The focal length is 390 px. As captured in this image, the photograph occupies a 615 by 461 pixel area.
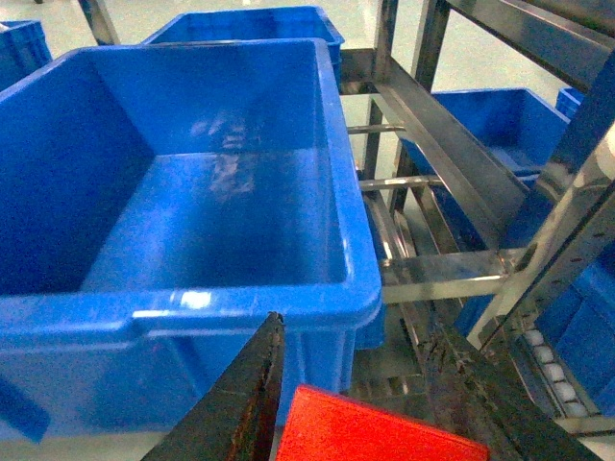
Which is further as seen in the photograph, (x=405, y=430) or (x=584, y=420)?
(x=584, y=420)

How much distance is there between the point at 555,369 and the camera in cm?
69.8

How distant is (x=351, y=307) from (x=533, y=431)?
0.115 meters

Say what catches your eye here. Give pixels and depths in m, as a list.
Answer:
- magnetic block (370,433): 0.068 m

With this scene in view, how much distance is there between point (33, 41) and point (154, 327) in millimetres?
981

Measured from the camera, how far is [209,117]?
1.956ft

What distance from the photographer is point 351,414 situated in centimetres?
7.1

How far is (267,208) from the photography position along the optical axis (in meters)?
0.525

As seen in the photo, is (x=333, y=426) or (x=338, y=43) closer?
(x=333, y=426)

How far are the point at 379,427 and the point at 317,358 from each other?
0.161m

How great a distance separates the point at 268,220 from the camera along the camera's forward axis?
0.506 metres

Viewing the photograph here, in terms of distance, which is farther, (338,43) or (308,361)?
(338,43)

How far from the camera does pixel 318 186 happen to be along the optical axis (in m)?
0.549

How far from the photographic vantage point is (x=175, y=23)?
0.791m

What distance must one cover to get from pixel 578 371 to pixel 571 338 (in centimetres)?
5.7

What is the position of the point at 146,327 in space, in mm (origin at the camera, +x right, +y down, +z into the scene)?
(-80, 42, 179)

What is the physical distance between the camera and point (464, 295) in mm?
447

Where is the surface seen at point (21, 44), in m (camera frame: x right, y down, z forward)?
(-0.625, -0.412, 0.803)
